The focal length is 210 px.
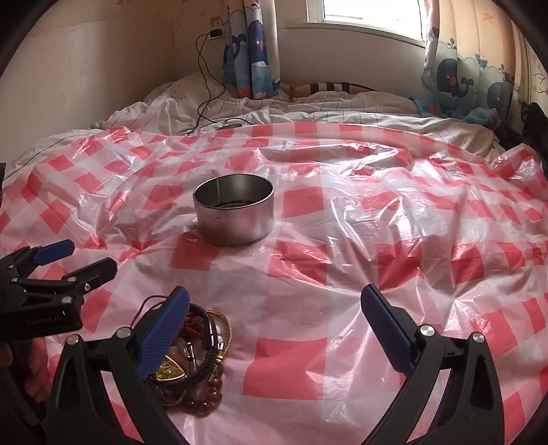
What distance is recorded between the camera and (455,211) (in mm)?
221

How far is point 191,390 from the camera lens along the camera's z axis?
0.376ft

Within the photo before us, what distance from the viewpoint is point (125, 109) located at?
1.622ft

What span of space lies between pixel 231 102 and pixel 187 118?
184 millimetres

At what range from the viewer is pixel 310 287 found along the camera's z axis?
0.591 feet

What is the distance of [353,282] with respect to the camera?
189 mm

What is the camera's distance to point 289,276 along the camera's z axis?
189 millimetres

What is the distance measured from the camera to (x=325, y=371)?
0.387ft

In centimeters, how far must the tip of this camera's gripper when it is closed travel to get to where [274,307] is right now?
5.1

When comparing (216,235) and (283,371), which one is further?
(216,235)

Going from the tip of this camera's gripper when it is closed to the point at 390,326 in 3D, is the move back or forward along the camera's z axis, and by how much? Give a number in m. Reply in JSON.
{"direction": "back", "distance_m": 0.057}

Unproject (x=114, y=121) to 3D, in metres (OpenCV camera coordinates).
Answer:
(-0.516, -0.350, 0.461)

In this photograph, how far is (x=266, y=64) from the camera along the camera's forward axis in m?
0.693

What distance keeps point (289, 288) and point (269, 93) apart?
2.837ft

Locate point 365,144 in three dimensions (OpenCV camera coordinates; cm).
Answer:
(20.8, -19.5, 42.4)

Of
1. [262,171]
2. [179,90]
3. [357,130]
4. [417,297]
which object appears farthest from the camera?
[179,90]

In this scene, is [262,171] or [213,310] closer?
[213,310]

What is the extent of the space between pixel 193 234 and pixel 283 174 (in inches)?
7.29

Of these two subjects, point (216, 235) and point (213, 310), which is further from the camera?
point (216, 235)

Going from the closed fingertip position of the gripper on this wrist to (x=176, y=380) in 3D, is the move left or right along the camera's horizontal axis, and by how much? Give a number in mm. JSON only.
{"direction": "left", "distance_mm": 73}

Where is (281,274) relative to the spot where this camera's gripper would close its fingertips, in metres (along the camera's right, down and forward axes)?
(0.005, 0.005, 0.062)

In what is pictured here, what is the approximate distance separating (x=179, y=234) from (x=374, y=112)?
0.790 meters

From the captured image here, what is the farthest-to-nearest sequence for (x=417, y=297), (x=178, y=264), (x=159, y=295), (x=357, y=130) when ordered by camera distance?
(x=357, y=130)
(x=178, y=264)
(x=159, y=295)
(x=417, y=297)

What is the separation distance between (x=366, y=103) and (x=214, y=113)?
60.0 cm

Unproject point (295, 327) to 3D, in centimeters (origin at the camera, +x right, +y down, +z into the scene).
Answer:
(1.6, 8.0, 15.9)

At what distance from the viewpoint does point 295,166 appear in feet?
1.205

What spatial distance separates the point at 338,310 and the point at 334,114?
642 millimetres
